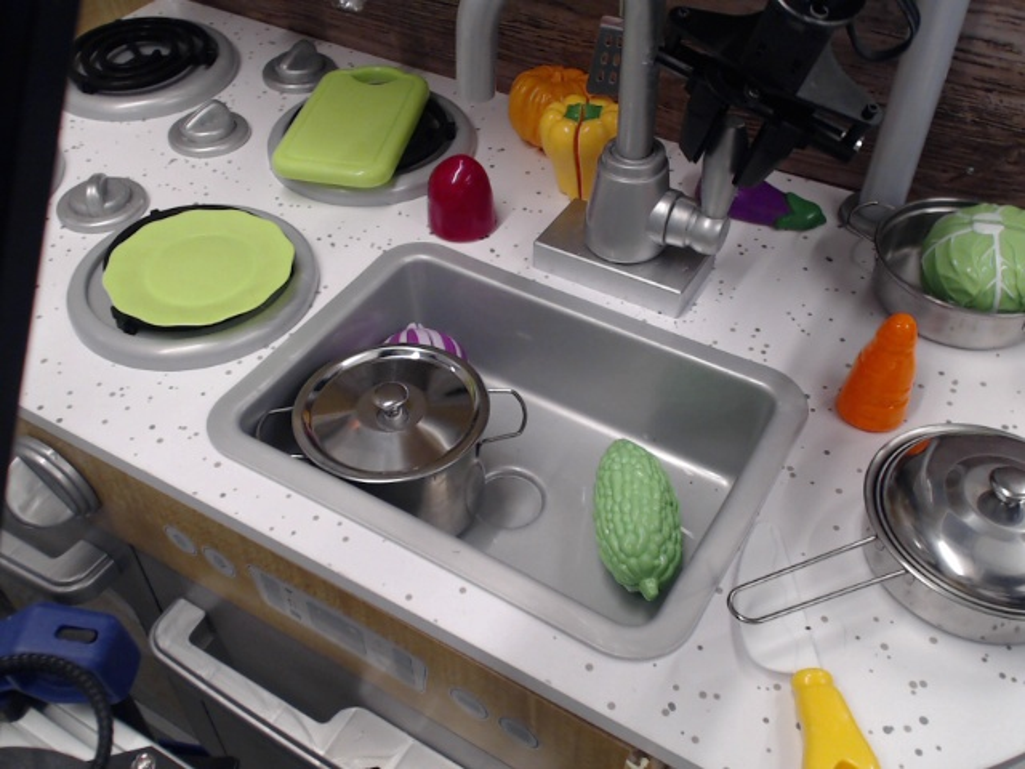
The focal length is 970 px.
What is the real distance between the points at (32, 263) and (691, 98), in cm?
35.3
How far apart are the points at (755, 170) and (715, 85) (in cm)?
4.9
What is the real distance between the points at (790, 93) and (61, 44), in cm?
34.8
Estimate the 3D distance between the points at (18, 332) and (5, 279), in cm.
1.0
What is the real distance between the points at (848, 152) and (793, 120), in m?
0.03
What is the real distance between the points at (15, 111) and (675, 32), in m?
0.35
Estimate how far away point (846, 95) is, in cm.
42.5
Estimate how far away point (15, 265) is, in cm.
14.8
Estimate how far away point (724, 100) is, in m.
0.44
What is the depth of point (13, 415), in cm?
16.0
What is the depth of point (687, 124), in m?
0.46
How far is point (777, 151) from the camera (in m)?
0.45
